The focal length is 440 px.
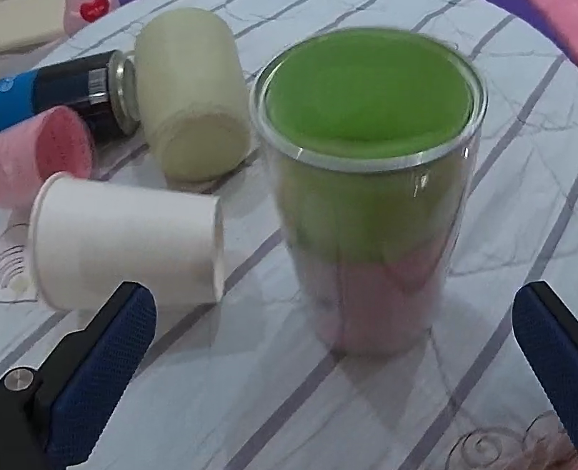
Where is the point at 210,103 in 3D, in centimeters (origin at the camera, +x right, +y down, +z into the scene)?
(-4.5, -7.3, 23.9)

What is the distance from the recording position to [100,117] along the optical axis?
277 millimetres

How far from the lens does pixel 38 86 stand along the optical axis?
0.267m

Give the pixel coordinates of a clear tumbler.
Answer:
(366,182)

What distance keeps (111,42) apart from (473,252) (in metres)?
0.394

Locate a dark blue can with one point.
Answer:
[62,101]

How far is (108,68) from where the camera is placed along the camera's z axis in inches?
10.58

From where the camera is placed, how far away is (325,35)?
13.3 centimetres

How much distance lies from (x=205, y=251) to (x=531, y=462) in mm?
190

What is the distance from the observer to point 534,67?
0.305 m

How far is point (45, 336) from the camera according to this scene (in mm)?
222

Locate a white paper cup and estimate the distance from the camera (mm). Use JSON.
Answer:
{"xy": [126, 243], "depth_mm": 187}

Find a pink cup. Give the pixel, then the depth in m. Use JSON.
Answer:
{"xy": [33, 155], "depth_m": 0.224}

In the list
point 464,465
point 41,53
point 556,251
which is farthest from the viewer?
point 41,53

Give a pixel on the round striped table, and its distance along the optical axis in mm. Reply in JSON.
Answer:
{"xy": [520, 147], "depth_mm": 260}

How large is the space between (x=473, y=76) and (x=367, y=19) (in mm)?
301

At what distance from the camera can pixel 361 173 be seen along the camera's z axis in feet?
0.340

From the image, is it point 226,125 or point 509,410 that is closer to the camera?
point 509,410

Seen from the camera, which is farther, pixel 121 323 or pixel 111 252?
pixel 111 252

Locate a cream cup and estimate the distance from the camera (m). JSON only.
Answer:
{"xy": [191, 93], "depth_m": 0.240}

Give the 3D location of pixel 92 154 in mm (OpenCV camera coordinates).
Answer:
(-139, -51, 284)

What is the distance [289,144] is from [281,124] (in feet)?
0.050

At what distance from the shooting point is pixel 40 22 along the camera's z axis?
1.036 meters
